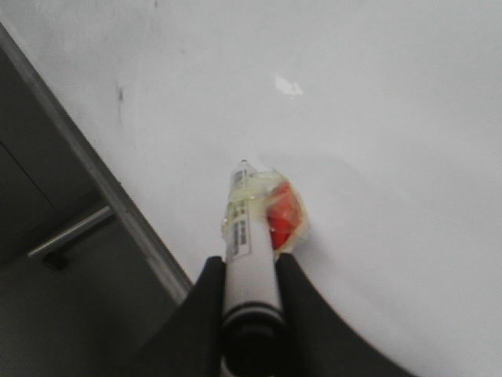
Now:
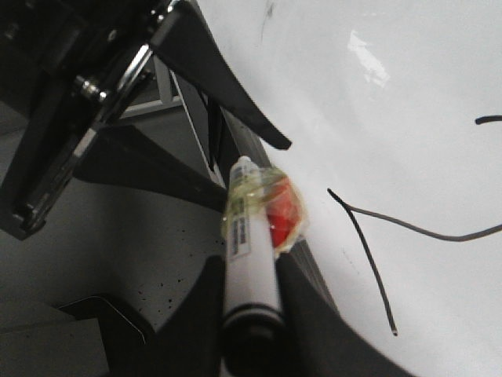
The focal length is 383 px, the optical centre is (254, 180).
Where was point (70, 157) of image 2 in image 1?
moved
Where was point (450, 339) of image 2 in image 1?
hidden
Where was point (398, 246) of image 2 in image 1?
hidden
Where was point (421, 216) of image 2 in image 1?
hidden
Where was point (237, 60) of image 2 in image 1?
[108, 150]
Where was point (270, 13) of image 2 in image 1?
[121, 98]
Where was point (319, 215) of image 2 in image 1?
hidden
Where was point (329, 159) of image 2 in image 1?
[204, 213]
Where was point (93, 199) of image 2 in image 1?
[69, 327]
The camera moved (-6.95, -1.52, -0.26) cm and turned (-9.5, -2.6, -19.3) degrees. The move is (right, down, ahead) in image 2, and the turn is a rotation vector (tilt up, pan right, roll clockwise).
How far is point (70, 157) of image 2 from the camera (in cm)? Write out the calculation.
Match in image 1: it moved, so can't triangulate
Estimated depth ≈ 14.6 cm
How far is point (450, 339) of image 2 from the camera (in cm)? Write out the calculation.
Match in image 1: hidden, so can't triangulate
Estimated depth ≈ 20.1 cm
